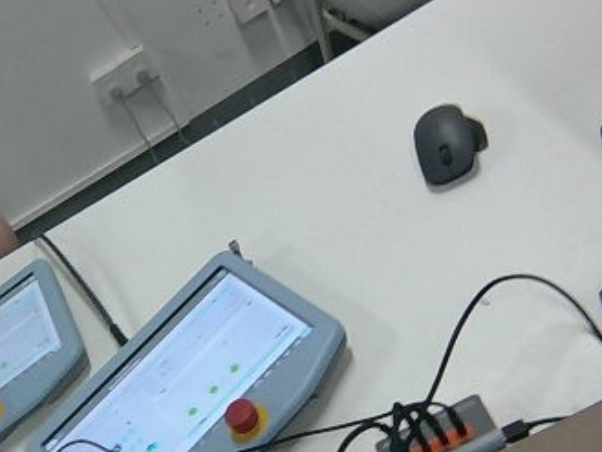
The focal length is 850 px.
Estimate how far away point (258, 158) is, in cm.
105.0
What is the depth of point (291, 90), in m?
1.11
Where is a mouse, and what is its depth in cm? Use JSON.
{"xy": [451, 138], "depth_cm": 86.2}
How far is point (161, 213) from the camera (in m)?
1.07
